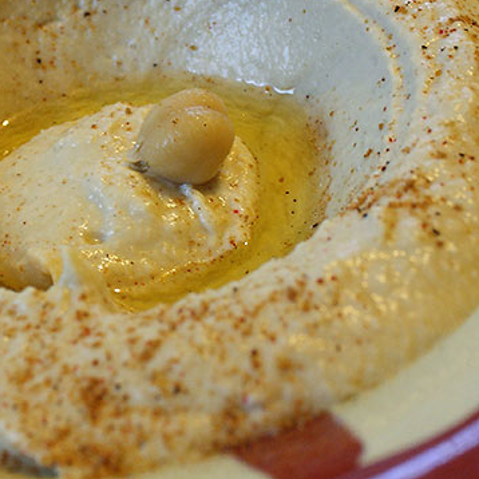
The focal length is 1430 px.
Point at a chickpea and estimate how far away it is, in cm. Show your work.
Location: (185, 138)
Opposite edges: (138, 170), (224, 106)
Size in pixels = √((224 − 138)² + (170 − 106)²) = 107 px
Physical size ≈ 1.6 cm
Depth = focal length × physical size ÷ size in pixels = 1430 × 1.6 ÷ 107 = 21.4 cm
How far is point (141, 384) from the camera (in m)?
0.167
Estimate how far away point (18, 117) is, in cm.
24.2
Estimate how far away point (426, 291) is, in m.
0.169
